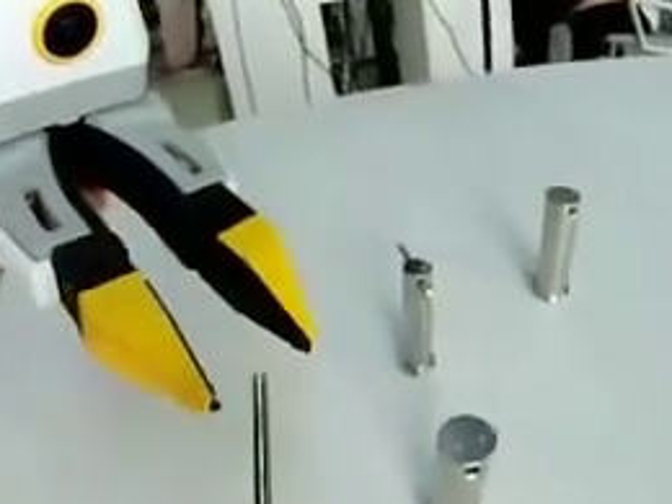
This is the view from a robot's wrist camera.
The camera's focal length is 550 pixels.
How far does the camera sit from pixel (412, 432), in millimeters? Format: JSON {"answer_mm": 242}
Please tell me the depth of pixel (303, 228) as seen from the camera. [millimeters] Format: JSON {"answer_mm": 394}
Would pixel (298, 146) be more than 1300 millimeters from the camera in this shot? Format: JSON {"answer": false}
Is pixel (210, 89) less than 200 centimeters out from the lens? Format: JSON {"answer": false}
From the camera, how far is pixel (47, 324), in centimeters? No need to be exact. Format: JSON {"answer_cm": 33}
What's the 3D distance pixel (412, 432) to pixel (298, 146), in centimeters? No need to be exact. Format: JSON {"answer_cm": 33}
